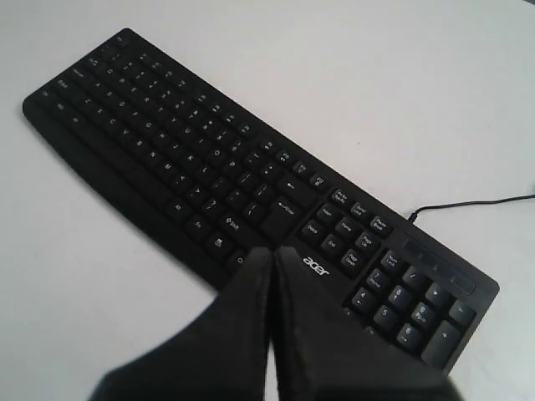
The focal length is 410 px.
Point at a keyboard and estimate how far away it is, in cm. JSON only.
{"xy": [214, 184], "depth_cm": 35.4}
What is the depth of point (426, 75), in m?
0.45
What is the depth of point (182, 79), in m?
0.41
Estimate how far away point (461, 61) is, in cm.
45.9
